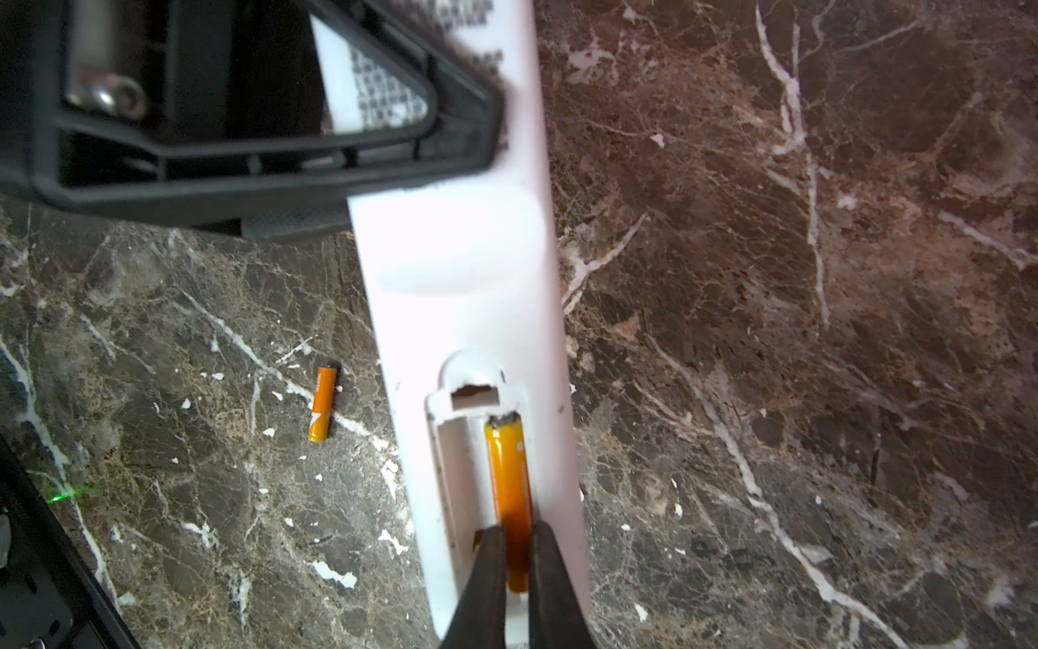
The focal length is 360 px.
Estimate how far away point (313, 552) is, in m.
0.229
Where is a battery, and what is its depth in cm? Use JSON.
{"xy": [508, 489], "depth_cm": 9.2}
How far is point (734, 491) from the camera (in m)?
0.189
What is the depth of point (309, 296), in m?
0.241
